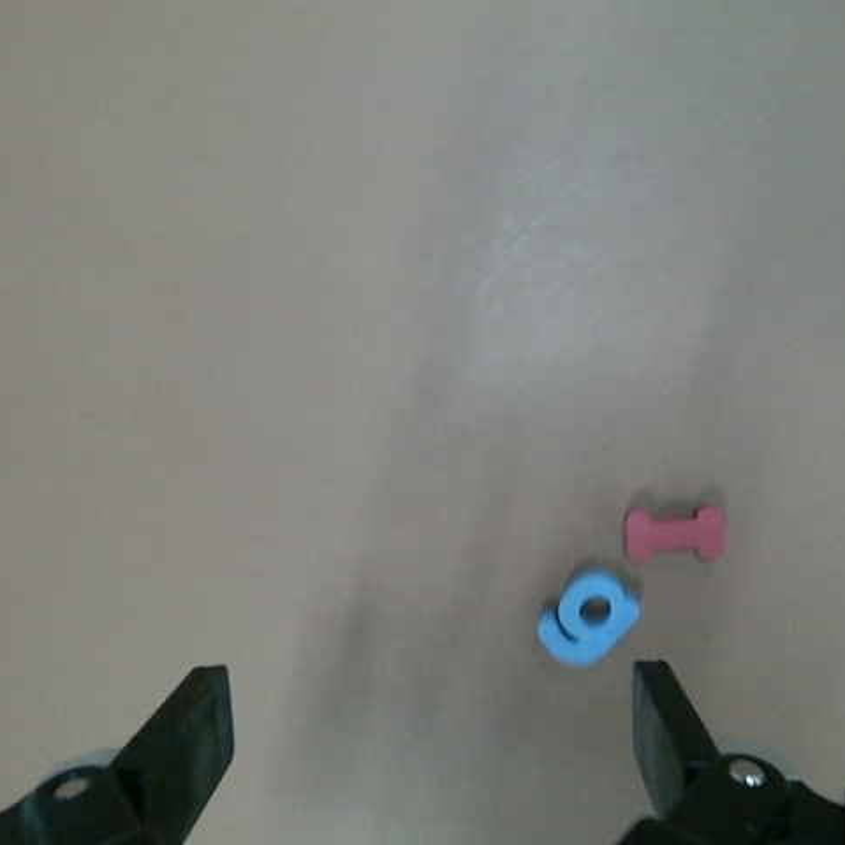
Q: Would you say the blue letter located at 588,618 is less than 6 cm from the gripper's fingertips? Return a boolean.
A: False
